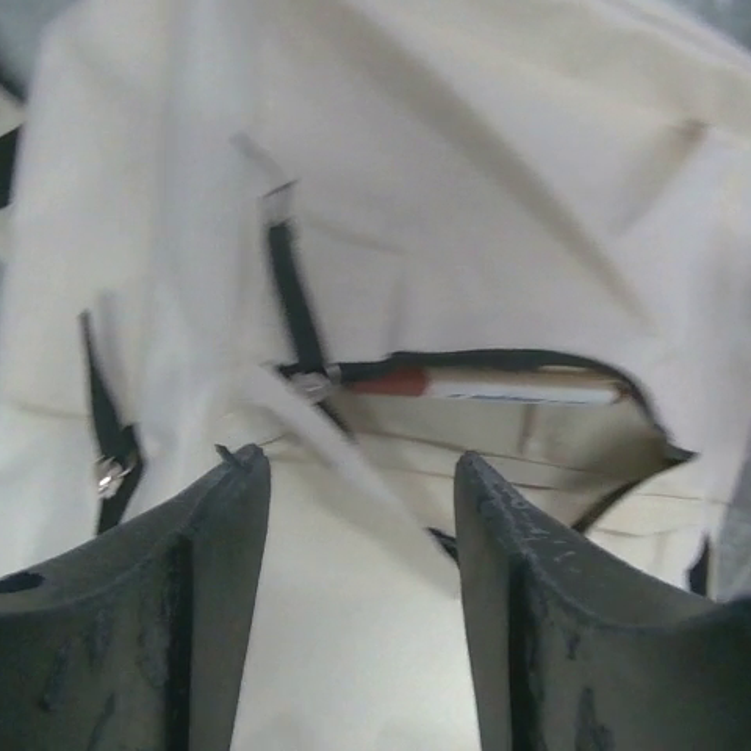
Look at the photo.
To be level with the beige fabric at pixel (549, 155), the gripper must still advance 6.5in.
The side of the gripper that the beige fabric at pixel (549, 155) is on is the right.
